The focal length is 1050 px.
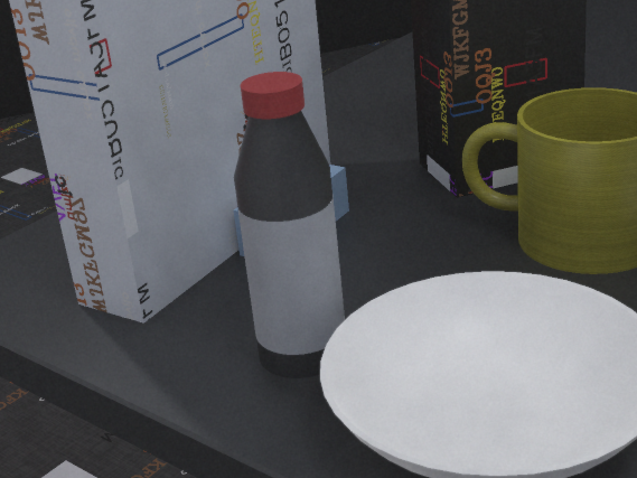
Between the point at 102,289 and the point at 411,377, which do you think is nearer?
the point at 411,377

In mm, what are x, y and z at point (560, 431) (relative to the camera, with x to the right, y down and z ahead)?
(113, 90, 490)

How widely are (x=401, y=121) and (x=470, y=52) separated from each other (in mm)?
183

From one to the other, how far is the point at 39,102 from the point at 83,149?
0.118 ft

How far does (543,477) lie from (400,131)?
452mm

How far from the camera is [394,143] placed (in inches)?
32.15

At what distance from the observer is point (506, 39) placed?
68.2 centimetres

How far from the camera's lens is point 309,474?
0.487 meters

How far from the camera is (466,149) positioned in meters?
0.654

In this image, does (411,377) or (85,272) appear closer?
(411,377)

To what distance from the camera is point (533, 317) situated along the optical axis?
0.549m

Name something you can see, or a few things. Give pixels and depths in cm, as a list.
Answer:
- bowl (496, 377): 53.1 cm
- bottle (287, 227): 51.2 cm
- mug (583, 181): 59.2 cm
- box (493, 35): 67.8 cm

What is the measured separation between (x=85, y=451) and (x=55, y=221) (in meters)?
0.845

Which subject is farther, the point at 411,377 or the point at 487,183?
the point at 487,183

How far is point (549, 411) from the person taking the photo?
504 mm

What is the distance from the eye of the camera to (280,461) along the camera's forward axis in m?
0.497

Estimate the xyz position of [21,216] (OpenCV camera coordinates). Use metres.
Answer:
(-0.630, -0.048, 2.236)

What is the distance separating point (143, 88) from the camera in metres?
0.578
